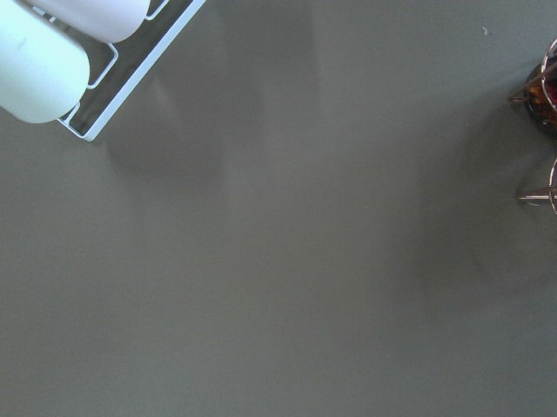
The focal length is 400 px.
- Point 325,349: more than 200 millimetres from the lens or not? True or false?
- true
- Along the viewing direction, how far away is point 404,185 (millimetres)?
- Somewhere near 366 millimetres.
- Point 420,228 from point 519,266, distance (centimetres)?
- Straight line: 8.9 centimetres.
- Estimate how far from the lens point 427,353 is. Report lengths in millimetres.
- I'd estimate 351 millimetres.
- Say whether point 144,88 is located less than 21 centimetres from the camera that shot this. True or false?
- false
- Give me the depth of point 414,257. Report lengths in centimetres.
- It's 35.9 centimetres away.
